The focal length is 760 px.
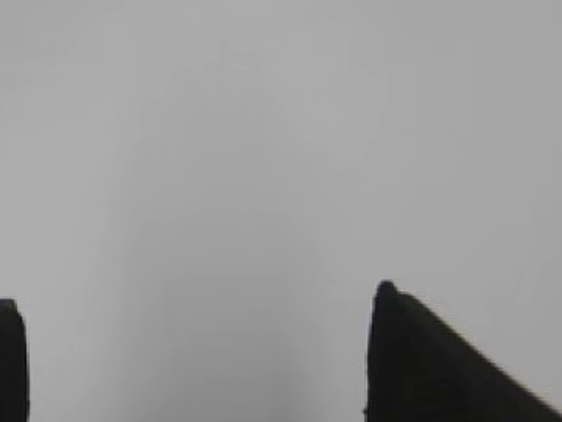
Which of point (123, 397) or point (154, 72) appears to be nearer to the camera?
point (123, 397)

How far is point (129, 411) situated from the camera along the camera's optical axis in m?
0.333

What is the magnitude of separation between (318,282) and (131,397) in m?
0.108

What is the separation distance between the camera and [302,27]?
485 millimetres

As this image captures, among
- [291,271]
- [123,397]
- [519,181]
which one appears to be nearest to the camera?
[123,397]

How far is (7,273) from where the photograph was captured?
0.358m

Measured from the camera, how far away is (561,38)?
516 mm

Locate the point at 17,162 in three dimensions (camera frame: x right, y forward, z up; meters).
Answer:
(-0.139, 0.393, 0.025)

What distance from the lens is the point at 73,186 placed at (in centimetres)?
39.1

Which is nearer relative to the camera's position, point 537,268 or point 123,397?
point 123,397

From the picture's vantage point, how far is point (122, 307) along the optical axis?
0.359 metres

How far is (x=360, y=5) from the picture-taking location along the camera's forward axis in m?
0.505

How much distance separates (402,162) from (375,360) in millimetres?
324

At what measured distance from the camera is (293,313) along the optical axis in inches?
14.66

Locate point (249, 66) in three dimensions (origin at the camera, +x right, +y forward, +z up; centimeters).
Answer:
(-1.9, 45.9, 8.8)

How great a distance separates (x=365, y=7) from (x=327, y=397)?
26.8 cm

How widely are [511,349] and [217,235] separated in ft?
0.498

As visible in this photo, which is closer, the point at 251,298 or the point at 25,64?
the point at 251,298

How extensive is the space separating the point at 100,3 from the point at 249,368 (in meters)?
0.253

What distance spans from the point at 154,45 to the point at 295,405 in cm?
23.1

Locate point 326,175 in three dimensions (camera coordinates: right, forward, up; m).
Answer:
(0.025, 0.422, 0.020)

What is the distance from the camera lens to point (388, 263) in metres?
0.397

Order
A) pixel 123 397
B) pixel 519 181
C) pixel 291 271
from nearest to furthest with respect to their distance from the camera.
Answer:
pixel 123 397, pixel 291 271, pixel 519 181
